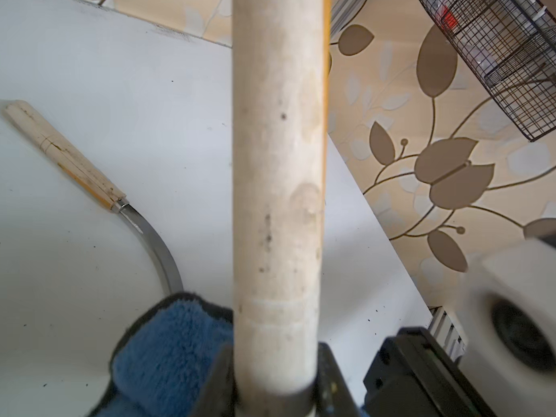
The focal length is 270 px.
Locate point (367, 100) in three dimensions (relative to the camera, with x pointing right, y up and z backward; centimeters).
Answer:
(23.6, 26.6, -70.7)

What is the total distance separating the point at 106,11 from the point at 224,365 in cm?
53.3

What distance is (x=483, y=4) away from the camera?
470 millimetres

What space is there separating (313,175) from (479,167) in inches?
26.35

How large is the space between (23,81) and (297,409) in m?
0.400

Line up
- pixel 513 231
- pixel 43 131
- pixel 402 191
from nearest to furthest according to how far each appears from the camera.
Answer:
1. pixel 43 131
2. pixel 513 231
3. pixel 402 191

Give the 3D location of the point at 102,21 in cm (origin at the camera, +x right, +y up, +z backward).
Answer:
(-26.4, 26.3, -39.8)

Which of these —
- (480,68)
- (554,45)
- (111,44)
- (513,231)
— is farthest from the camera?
(513,231)

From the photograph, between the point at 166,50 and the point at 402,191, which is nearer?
the point at 166,50

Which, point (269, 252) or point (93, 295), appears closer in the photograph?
point (269, 252)

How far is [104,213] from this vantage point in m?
0.281

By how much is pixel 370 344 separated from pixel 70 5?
2.142ft

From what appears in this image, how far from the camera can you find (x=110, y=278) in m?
0.258

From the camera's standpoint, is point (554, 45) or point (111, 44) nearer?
point (111, 44)

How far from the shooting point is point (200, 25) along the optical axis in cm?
54.7

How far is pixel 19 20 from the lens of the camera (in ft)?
1.043

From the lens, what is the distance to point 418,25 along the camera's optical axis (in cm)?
60.9

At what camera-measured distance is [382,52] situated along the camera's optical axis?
66.6 centimetres

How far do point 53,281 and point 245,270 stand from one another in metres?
0.252

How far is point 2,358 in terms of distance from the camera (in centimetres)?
19.5

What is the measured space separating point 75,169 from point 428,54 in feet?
2.303

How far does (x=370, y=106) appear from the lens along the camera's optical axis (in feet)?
2.308

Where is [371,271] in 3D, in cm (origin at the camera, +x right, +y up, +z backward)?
(18.5, -11.6, -53.8)
